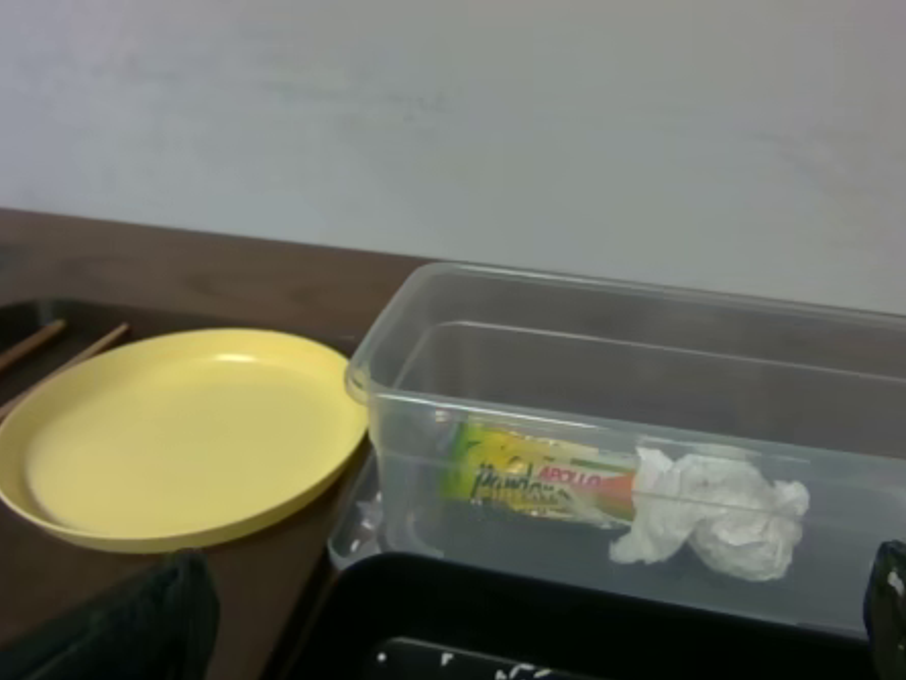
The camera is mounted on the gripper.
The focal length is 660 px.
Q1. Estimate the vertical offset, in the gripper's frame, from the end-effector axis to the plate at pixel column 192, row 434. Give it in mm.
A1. The up/down offset of the plate at pixel column 192, row 434 from the tool axis, in the gripper's own frame, is 118 mm down.

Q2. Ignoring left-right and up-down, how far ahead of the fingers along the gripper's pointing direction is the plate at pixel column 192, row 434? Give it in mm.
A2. Roughly 245 mm ahead of the tips.

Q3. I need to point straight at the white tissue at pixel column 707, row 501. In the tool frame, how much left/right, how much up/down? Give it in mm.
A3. It's 70 mm right and 86 mm down in the gripper's frame.

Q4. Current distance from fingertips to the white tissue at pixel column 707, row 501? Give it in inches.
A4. Approximately 7 in.

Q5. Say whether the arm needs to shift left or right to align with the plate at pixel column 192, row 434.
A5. For the plate at pixel column 192, row 434, it's left.

